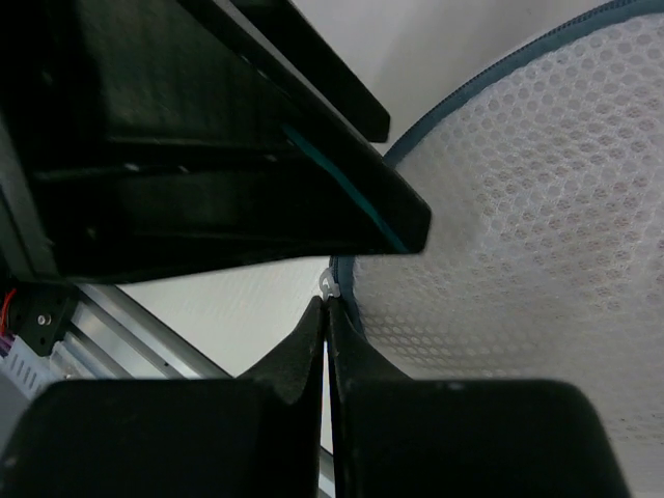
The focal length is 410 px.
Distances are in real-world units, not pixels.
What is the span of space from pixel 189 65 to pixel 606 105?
0.103 m

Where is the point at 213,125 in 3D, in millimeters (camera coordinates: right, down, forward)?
(-23, -24, 78)

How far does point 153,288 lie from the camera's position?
12.83 inches

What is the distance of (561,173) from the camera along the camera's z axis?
0.109 meters

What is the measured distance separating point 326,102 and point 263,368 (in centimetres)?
5.6

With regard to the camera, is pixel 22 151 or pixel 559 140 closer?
pixel 22 151

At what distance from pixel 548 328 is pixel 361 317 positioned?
58mm

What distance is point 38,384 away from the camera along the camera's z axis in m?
0.366

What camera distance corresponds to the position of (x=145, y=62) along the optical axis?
0.073 metres

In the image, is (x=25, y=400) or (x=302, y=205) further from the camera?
(x=25, y=400)

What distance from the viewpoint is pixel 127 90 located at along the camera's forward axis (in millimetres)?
75

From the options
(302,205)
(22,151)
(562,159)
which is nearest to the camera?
(22,151)

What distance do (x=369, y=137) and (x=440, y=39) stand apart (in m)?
0.123

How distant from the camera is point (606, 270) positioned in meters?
0.106

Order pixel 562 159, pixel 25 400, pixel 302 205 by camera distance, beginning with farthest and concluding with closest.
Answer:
pixel 25 400 → pixel 562 159 → pixel 302 205

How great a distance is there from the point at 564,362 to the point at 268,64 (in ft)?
0.362

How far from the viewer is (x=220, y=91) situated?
2.96 inches

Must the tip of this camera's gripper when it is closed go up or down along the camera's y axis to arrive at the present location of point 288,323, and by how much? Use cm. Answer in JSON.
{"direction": "down", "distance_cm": 2.9}

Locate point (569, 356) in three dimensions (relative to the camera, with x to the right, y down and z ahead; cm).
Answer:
(6.8, 3.0, 11.4)

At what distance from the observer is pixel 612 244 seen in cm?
10.6

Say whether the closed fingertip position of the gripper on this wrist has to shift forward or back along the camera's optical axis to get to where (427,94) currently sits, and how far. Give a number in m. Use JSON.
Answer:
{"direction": "forward", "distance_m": 0.102}

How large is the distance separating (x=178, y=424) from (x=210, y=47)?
6.4 centimetres

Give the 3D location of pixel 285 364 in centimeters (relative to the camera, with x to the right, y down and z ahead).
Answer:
(-0.9, 2.4, 8.6)

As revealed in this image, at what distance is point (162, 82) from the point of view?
7.4 cm

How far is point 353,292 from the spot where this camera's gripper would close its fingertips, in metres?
0.015

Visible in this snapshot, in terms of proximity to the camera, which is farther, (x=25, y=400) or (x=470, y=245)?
(x=25, y=400)

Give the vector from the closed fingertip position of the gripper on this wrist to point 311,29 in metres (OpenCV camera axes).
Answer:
(-0.005, -0.107, 0.009)
